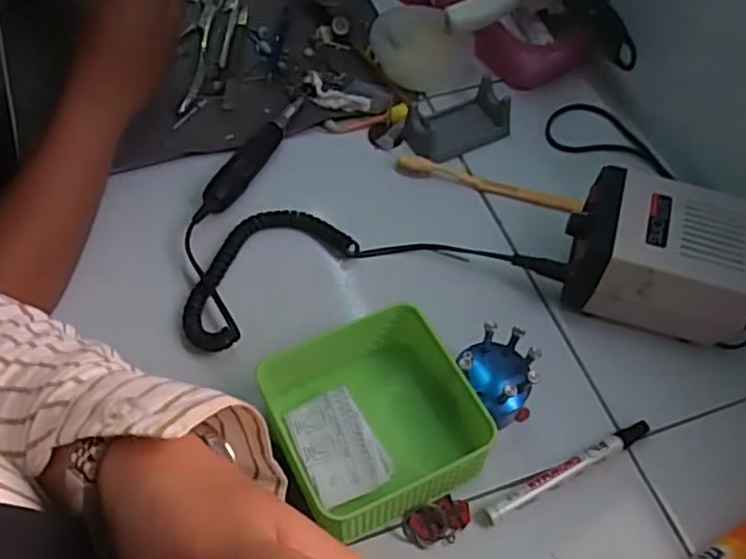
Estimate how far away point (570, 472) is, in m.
0.49
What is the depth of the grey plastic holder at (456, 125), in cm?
65.4
